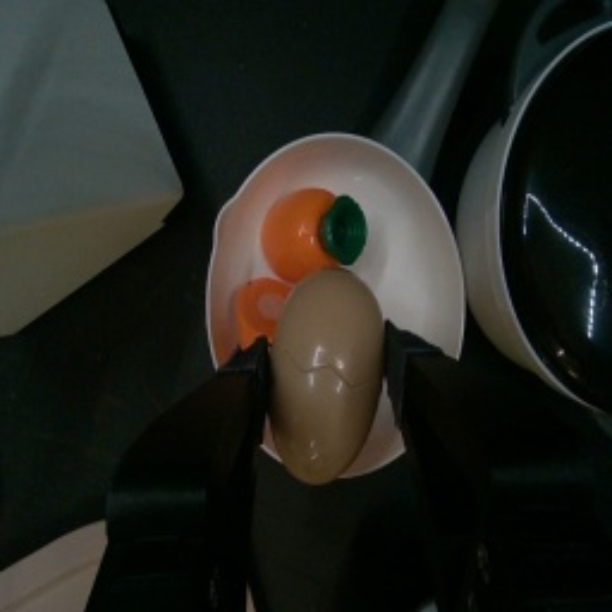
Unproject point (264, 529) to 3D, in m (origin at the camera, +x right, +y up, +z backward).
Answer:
(-0.023, -0.090, -0.199)

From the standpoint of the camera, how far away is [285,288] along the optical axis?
0.185 metres

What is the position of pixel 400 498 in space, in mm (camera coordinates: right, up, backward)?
(50, -78, -201)

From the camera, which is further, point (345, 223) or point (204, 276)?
point (204, 276)

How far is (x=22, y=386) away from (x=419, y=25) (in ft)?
0.823

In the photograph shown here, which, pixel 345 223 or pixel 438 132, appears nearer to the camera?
pixel 345 223

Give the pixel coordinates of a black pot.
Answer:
(562,204)

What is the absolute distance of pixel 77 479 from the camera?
0.644ft

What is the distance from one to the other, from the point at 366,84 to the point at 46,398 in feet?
0.681

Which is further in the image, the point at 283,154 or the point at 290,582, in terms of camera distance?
the point at 290,582

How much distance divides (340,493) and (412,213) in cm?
11.5

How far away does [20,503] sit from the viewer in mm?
196

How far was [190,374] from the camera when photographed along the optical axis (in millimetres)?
196

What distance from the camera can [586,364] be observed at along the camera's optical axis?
14.2cm

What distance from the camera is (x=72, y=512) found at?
0.645ft

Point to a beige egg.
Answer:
(326,371)

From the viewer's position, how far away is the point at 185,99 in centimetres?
19.3

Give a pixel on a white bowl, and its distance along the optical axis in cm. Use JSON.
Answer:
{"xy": [419, 271], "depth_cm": 18.7}

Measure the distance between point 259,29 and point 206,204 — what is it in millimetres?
73

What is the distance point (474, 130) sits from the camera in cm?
19.5
